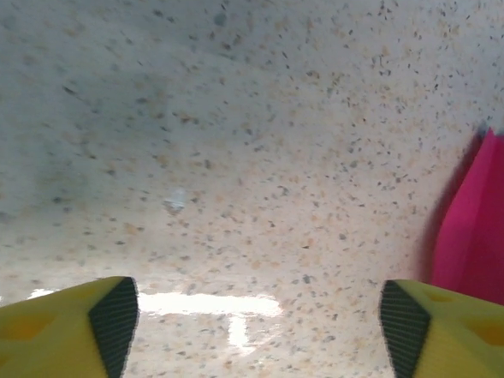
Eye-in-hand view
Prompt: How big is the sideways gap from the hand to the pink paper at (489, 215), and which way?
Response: 0.123 meters right

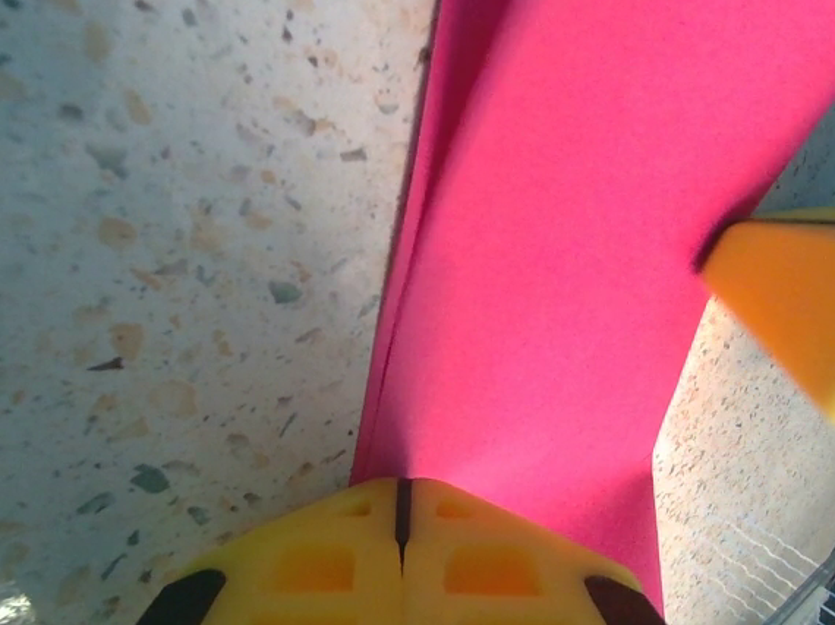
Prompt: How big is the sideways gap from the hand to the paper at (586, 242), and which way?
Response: 0.031 meters right

